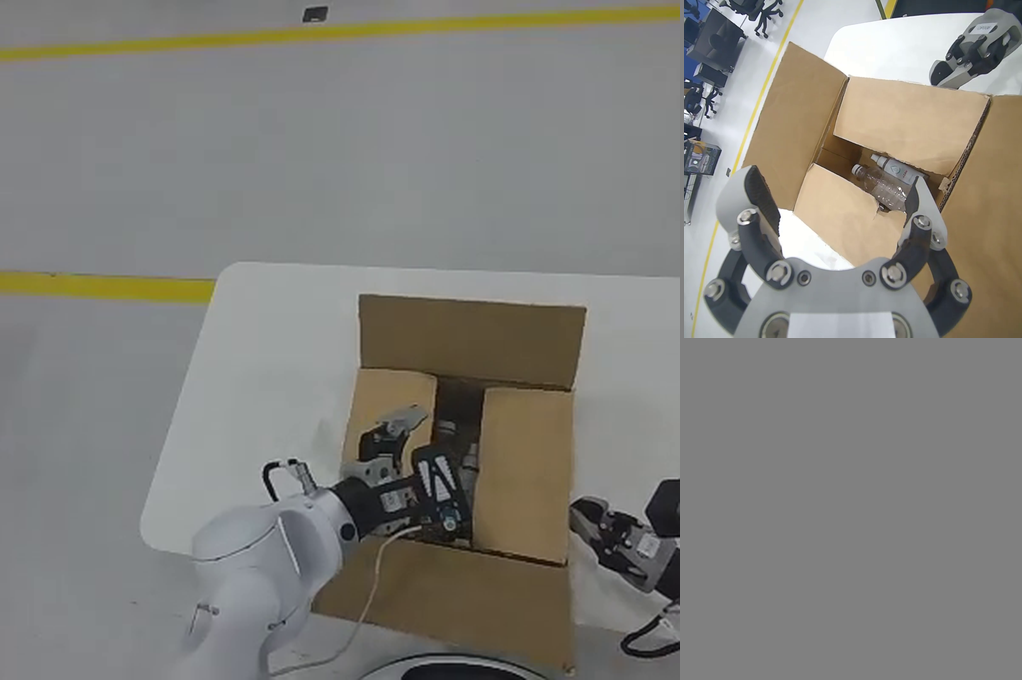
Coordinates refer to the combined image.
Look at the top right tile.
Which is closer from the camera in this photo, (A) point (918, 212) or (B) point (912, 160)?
(A) point (918, 212)

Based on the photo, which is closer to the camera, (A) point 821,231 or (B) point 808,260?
(A) point 821,231

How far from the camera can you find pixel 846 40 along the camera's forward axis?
21.42 inches

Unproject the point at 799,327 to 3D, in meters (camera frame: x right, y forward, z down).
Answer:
(-0.017, 0.043, 0.050)

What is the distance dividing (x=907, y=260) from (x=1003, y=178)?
180 mm

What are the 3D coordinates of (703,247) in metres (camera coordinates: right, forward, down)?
(-2.298, 2.001, 1.213)

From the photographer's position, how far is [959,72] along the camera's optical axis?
0.711 ft

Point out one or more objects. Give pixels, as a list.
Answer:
- white bottle [895,168]
- clear plastic bottle [882,188]

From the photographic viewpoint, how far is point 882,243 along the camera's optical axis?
22.8cm

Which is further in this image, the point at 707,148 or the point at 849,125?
the point at 707,148

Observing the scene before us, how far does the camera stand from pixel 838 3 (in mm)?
1496

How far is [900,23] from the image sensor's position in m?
0.458

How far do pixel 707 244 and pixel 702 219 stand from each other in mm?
481

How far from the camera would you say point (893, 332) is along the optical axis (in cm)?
4.4

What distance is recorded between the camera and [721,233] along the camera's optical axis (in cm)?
179.3

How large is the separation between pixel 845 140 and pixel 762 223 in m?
0.295

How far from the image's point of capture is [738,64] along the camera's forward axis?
2494mm

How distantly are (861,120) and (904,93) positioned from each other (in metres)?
0.081
